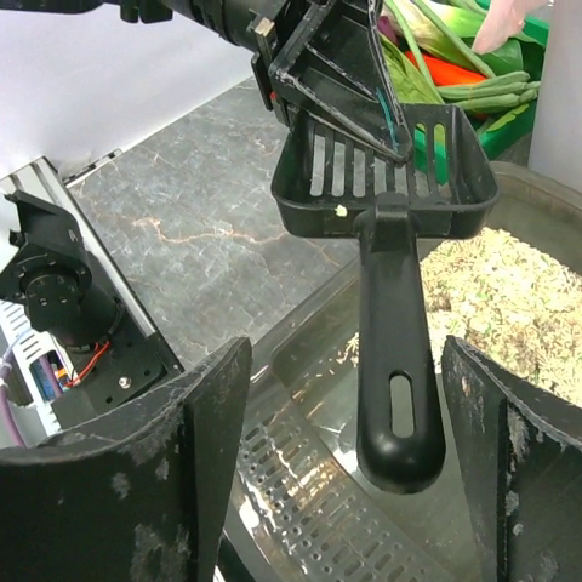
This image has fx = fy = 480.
Prompt: If the wrist turned the camera toward the beige litter @ (497, 294), would it be turning left or right?
Response: right

Prompt: With only the camera's flash lighting them and equally reflective surfaces, which should I tell someone will look dimmer, the beige litter @ (497, 294) or the black slotted scoop @ (358, 176)?
Response: the beige litter

Prompt: Which would be the incorrect pick if the instruction was 'take the one on the right in this view', the black slotted scoop @ (358, 176) or the beige litter @ (497, 294)?
Response: the black slotted scoop

Prompt: To stretch a string straight from the camera to one object, which needs the longer string, the beige litter @ (497, 294) or the black slotted scoop @ (358, 176)?
Response: the beige litter

